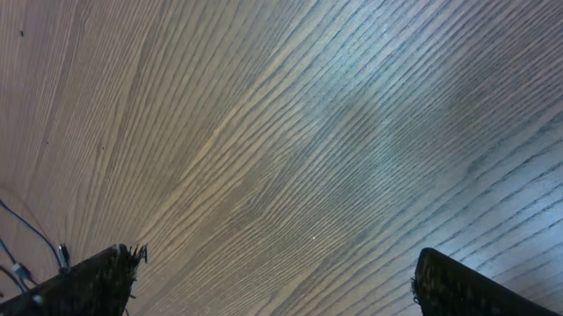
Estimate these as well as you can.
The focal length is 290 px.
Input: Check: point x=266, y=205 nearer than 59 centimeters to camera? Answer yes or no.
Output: Yes
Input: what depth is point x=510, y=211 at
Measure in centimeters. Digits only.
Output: 19.6
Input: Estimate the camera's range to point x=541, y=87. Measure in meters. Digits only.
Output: 0.173
